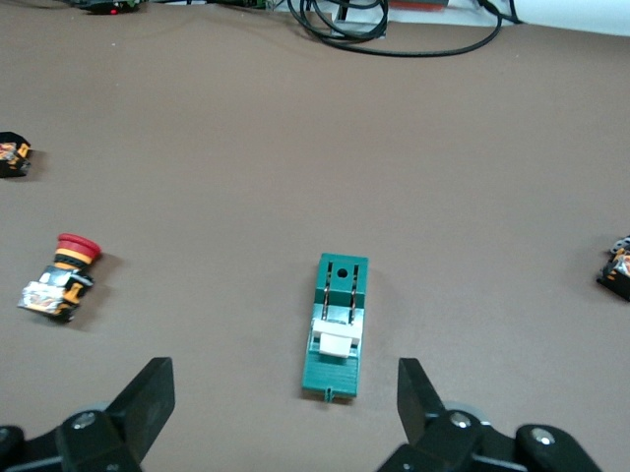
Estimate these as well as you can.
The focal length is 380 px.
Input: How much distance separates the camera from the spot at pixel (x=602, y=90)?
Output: 0.472 m
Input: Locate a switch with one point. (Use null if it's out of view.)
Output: (x=337, y=329)
